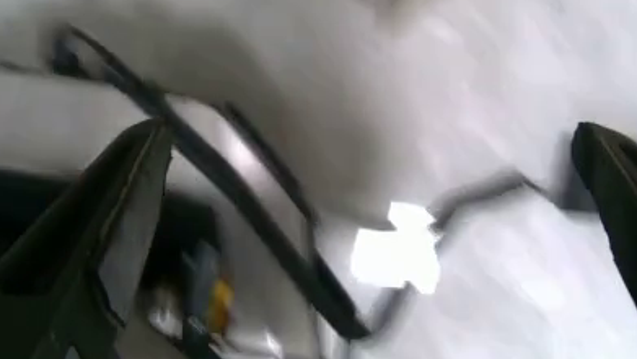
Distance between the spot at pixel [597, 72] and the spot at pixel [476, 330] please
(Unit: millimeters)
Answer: 438 mm
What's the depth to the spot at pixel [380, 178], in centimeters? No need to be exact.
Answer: 81 cm
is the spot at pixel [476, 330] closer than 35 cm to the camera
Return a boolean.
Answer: False
